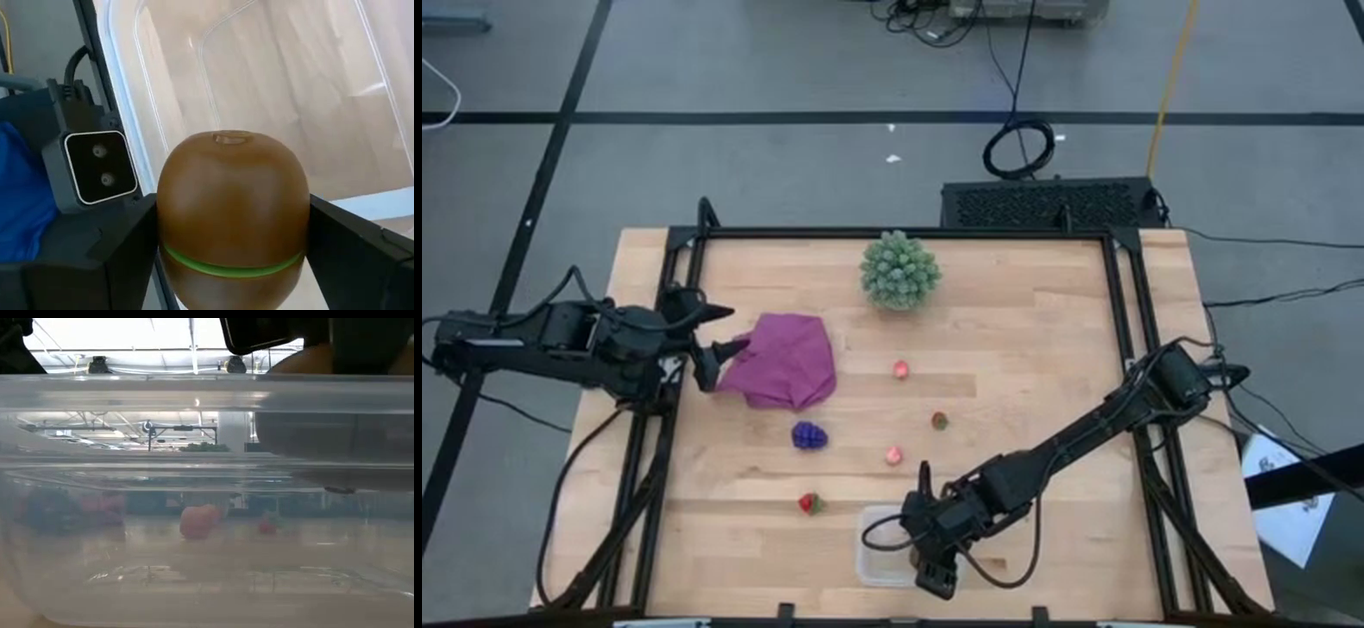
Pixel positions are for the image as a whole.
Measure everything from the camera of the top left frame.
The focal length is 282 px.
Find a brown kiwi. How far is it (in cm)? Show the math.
Position in the image: (231, 211)
Edges: (158, 220), (308, 220)
Apparent span = 308 - 158 = 150 px
Real span ≈ 4.8 cm
Distance = focal length × real span / apparent span = 282 × 4.8 / 150 = 9.0 cm
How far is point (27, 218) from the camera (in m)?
0.574
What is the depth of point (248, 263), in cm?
8.3
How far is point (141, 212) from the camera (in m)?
0.087
